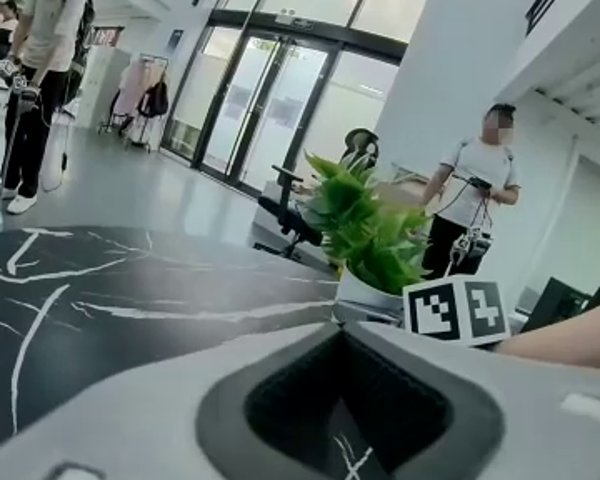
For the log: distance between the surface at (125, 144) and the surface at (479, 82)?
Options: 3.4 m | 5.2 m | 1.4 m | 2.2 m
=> 5.2 m
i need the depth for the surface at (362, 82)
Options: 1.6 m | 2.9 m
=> 2.9 m
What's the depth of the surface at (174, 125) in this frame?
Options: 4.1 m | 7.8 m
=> 4.1 m
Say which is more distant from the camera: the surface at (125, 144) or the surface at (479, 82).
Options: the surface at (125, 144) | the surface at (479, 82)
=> the surface at (125, 144)
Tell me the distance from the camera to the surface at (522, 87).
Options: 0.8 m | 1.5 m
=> 1.5 m
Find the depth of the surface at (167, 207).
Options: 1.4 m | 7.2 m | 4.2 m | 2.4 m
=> 2.4 m
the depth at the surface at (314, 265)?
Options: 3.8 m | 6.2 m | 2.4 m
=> 2.4 m
